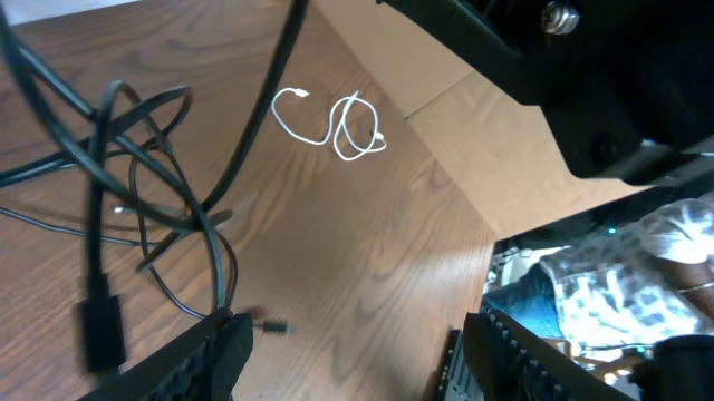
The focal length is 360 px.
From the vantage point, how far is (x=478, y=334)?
0.085 m

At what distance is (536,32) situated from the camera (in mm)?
83

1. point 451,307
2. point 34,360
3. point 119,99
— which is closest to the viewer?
point 34,360

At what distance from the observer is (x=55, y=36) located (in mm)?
414

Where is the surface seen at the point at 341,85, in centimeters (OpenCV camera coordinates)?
(-3.6, -23.9, 74.8)

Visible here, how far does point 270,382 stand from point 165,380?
1.375ft

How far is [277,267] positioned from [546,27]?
458mm

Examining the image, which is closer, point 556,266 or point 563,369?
point 563,369

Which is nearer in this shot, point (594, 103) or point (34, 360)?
point (594, 103)

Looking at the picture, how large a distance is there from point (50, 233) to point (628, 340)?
1317mm

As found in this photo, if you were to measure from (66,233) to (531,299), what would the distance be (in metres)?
1.232

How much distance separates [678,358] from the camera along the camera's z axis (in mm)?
280

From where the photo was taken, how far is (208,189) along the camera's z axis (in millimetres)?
468

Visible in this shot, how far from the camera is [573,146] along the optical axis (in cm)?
9.2

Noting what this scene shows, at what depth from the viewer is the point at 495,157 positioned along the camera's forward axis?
32.53 inches

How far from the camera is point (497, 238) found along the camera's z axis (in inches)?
37.32

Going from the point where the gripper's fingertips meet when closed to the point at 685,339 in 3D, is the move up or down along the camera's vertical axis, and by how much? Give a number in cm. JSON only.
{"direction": "down", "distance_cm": 7.8}

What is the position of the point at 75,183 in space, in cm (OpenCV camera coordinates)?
(-29.5, -1.8, 37.3)

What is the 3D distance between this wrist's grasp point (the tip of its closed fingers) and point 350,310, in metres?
0.472

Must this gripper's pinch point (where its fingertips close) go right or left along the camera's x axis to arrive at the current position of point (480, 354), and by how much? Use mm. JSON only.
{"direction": "right", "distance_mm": 27}

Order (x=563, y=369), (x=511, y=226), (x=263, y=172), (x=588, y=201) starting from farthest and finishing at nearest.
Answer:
1. (x=511, y=226)
2. (x=588, y=201)
3. (x=263, y=172)
4. (x=563, y=369)

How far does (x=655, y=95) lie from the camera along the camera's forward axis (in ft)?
0.262

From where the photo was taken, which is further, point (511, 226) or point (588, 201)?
point (511, 226)

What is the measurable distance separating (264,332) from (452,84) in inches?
24.23

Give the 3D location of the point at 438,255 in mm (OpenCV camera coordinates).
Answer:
(164, 113, 749)

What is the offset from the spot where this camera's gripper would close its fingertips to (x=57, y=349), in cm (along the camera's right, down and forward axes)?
(-26.7, 9.8, 22.2)

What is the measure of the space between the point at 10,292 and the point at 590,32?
1.439ft
